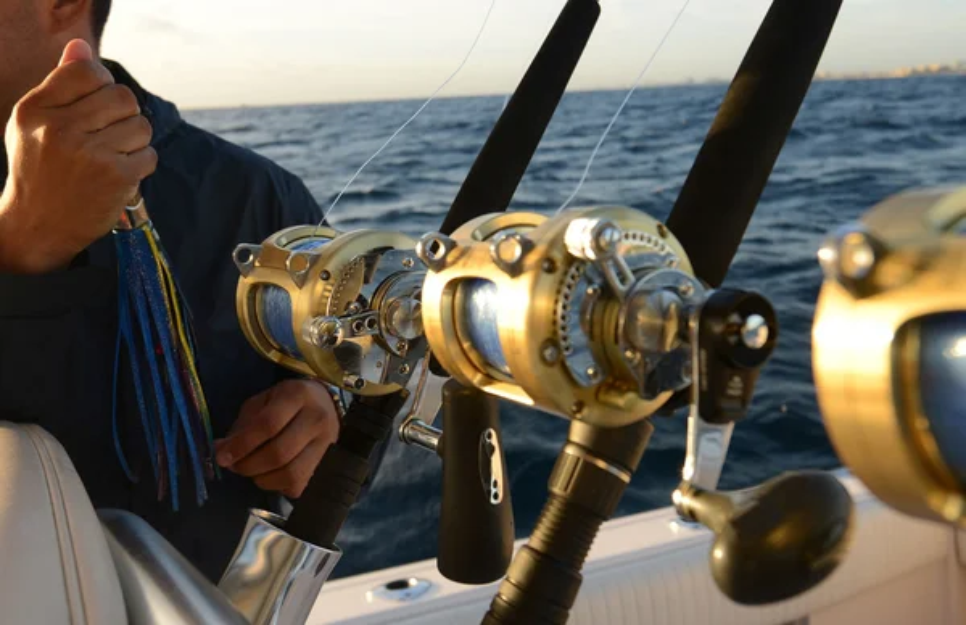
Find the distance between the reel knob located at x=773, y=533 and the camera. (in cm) 75.5 cm
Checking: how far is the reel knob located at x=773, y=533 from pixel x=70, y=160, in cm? 59.3 cm
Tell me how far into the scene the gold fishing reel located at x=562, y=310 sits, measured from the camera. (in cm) 81.0 cm
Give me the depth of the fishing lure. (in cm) 132.9 cm
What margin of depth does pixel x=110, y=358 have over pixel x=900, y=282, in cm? 82.9 cm
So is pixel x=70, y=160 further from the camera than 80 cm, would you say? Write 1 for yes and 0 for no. 1
